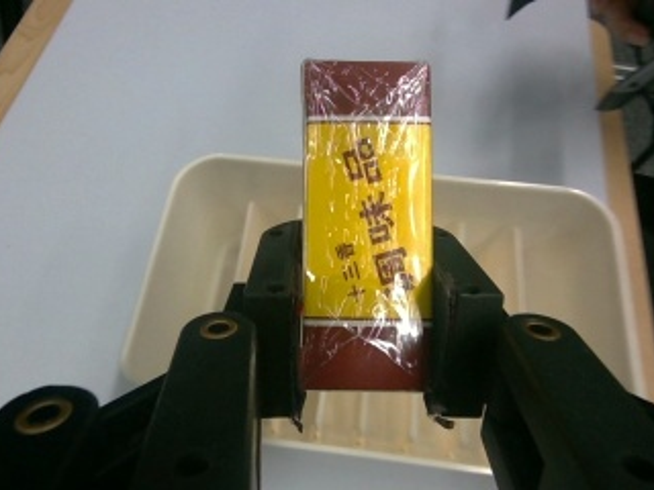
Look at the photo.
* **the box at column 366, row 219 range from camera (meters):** 0.089
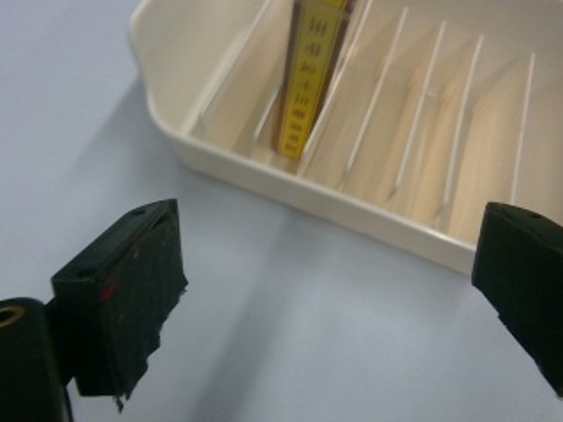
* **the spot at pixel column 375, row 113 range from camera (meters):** 0.264
